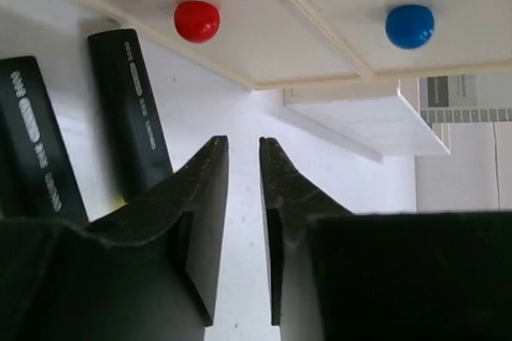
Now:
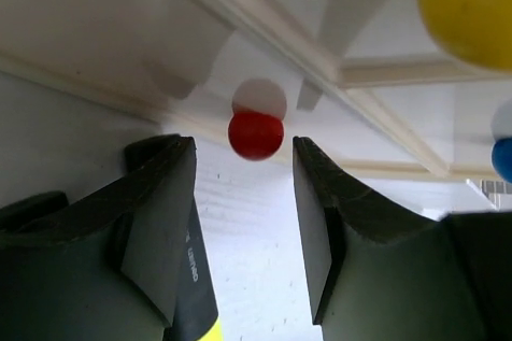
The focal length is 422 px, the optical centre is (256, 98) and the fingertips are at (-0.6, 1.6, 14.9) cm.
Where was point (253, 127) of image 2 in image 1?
[196, 15]
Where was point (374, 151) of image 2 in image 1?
[317, 61]
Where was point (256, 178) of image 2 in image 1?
[206, 90]
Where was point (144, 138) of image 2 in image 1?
[105, 30]
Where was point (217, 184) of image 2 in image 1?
[174, 87]
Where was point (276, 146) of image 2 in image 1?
[212, 29]
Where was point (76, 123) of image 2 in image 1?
[45, 8]
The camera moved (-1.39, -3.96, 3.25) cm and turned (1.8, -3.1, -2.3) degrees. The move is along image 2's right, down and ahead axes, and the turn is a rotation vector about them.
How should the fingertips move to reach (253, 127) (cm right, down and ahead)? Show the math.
Match in image 1: (196, 15)
Lens distortion: small
Corrected for the turn = (196, 15) rotated by (-1.8, 3.1, 2.3) degrees = (222, 27)
Shift in y = 27 − 127 = -100 px
Pixels from centre = 27 − 98 = -71 px
Depth = (focal length × move down − pixels from centre × move ahead) ÷ shift = (422 × (-3.96) − (-71) × 3.25) ÷ (-100) = (-1671.12 − (-230.75)) ÷ (-100) = -1440.37 ÷ (-100) = 14.4 cm
Right of the camera = (x − centre x) × depth ÷ focal length = (253 − 256) × 14.4 ÷ 422 = -0.1 cm
Down from the camera = (y − centre y) × depth ÷ focal length = (127 − 98) × 14.4 ÷ 422 = 1.0 cm
From the fingertips = (right, down, depth) − fingertips = (-0.1, 1.0, 14.4) − (-0.6, 1.6, 14.9) = (0.5, -0.6, -0.5) cm
Between the fingers? yes
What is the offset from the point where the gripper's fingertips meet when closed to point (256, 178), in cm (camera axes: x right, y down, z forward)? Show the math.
Match in image 1: (206, 90)
Lens distortion: small
Corrected for the turn = (206, 90) rotated by (-1.8, 3.1, 2.3) degrees = (229, 102)
Shift in y = 102 − 178 = -76 px
Pixels from centre = 102 − 98 = 4 px
Depth = (focal length × move down − pixels from centre × move ahead) ÷ shift = (422 × (-3.96) − 4 × 3.25) ÷ (-76) = (-1671.12 − 13) ÷ (-76) = -1684.12 ÷ (-76) = 22.2 cm
Right of the camera = (x − centre x) × depth ÷ focal length = (256 − 256) × 22.2 ÷ 422 = 0.0 cm
Down from the camera = (y − centre y) × depth ÷ focal length = (178 − 98) × 22.2 ÷ 422 = 4.2 cm
From the fingertips = (right, down, depth) − fingertips = (0.0, 4.2, 22.2) − (-0.6, 1.6, 14.9) = (0.6, 2.6, 7.3) cm
Between the fingers? no
